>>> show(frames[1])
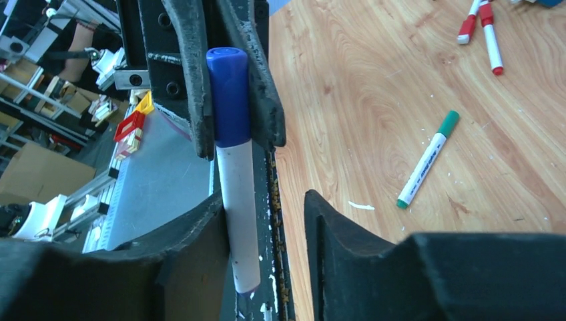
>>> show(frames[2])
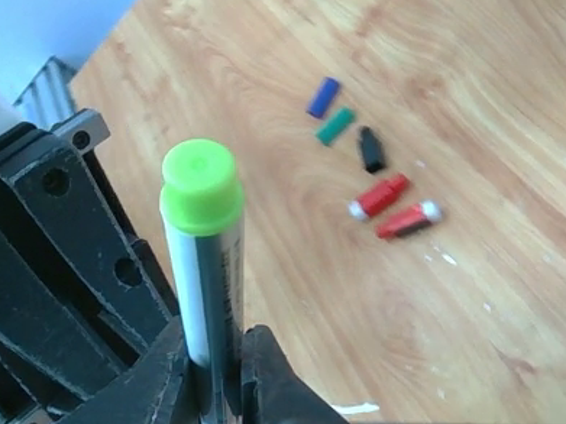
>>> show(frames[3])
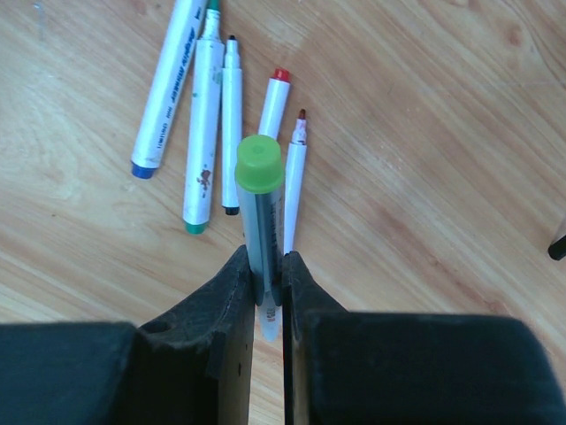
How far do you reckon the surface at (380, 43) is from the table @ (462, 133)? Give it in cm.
6.7 cm
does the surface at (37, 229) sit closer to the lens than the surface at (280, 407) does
yes
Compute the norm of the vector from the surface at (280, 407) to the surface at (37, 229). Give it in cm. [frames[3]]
18.1 cm
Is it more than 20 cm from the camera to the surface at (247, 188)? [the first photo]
no
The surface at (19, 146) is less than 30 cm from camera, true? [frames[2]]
yes
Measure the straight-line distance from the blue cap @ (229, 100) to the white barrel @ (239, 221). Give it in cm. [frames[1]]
4.9 cm
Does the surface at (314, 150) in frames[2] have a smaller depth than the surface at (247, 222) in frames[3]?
no
